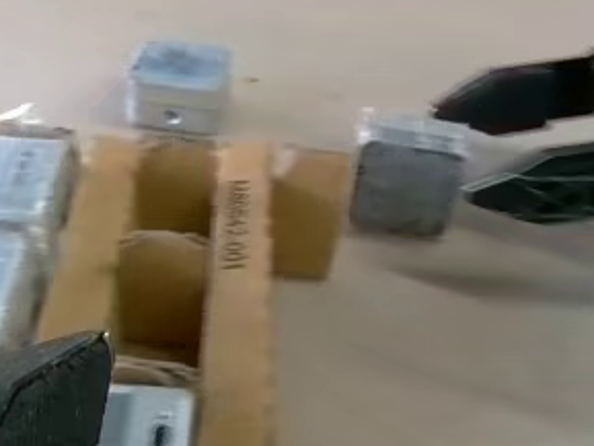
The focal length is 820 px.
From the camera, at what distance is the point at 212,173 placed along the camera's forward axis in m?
0.265

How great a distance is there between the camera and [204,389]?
200 mm

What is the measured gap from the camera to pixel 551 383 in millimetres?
255

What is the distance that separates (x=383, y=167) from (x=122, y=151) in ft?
0.298

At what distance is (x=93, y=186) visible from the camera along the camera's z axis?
0.258 meters

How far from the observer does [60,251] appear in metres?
0.232

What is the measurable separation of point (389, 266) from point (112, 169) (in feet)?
0.337

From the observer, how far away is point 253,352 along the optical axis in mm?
209

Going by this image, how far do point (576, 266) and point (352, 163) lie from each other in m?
0.099

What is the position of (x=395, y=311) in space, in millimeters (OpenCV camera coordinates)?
(34, 31, 275)

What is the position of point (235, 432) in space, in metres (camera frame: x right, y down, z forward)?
(-0.015, 0.050, 0.190)

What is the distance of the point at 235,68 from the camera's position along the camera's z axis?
15.17 inches

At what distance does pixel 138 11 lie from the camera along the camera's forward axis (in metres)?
0.418

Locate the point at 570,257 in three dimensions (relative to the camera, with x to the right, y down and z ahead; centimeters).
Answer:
(10.5, 1.4, 30.7)

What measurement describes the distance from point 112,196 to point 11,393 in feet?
0.599

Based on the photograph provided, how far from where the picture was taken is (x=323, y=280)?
28.3 cm
